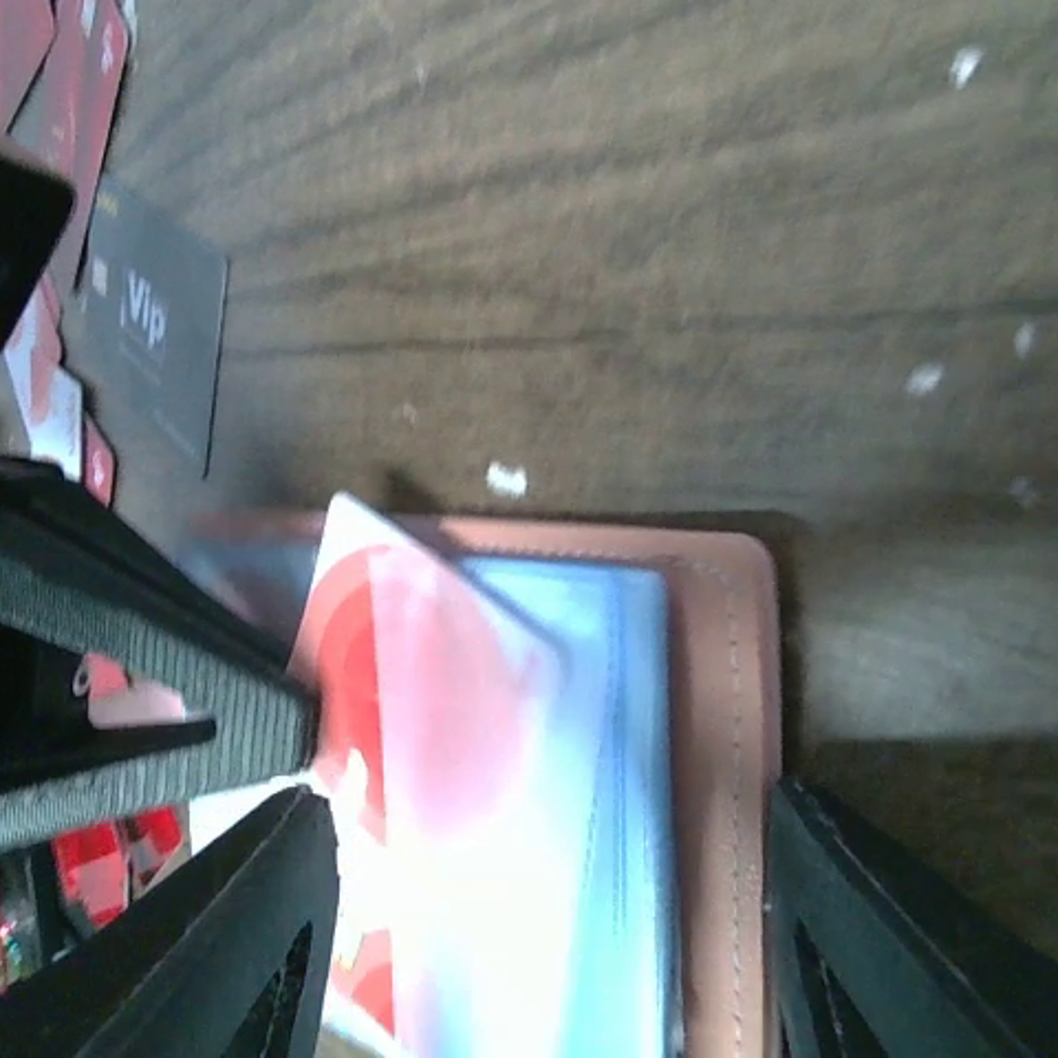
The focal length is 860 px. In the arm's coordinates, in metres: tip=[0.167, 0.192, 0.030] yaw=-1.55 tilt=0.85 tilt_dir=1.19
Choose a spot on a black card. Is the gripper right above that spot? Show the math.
Black card: at (153, 281)
Where the gripper would land: (623, 806)
Error right in the picture ≈ -0.160 m
Error up in the picture ≈ 0.078 m
Picture right, in the arm's axes = (cos(yaw), sin(yaw)) = (cos(-1.55), sin(-1.55)) = (0.021, -1.000)
Picture up, in the arm's axes = (-sin(yaw), cos(yaw)) = (1.000, 0.021)
Move = error right × picture right + error up × picture up = -0.160 × (0.021, -1.000) + 0.078 × (1.000, 0.021) = (0.075, 0.162) m
New position = tip + move = (0.167, 0.192) + (0.075, 0.162) = (0.242, 0.354) m
Distance to move = √(0.075² + 0.162²) = 0.179 m
Lined up (within 0.02 m)? 0.179 ≥ 0.02, so no
